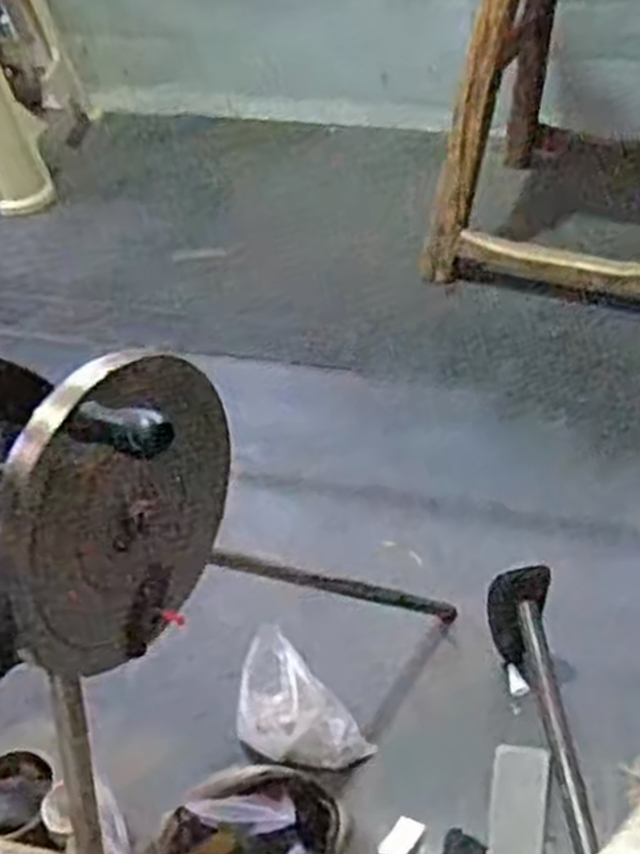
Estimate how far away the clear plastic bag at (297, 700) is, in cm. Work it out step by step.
Edges: (256, 634), (365, 762)
Actual size ≈ 15.0 cm
Apparent size = √((365 - 256)² + (762 - 634)²) = 168 px
Focal length ≈ 980 px
Depth = focal length × actual size / apparent size = 980 × 15.0 / 168 = 87.5 cm
